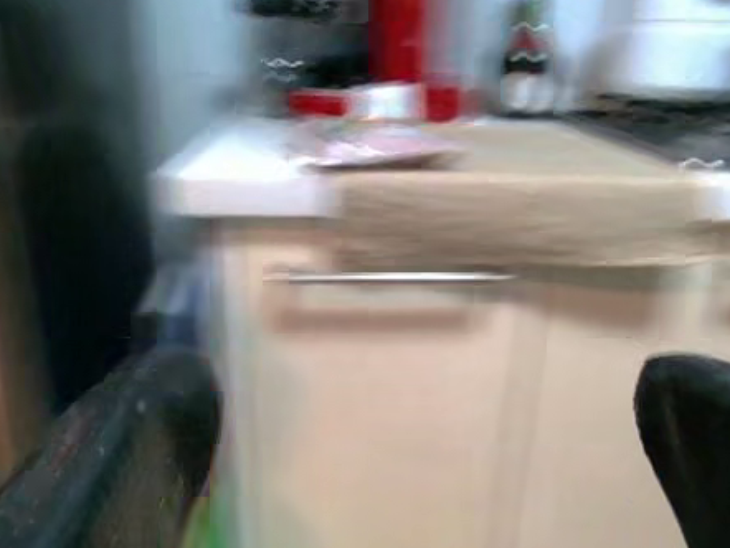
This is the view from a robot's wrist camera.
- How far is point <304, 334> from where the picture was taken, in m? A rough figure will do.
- 0.64 m
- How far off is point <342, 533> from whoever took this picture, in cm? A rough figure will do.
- 74 cm
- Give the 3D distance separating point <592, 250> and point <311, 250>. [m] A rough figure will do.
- 0.26 m
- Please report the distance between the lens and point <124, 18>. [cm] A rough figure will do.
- 100 cm
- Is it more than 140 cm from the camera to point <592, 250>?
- No
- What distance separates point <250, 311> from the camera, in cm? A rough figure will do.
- 63 cm
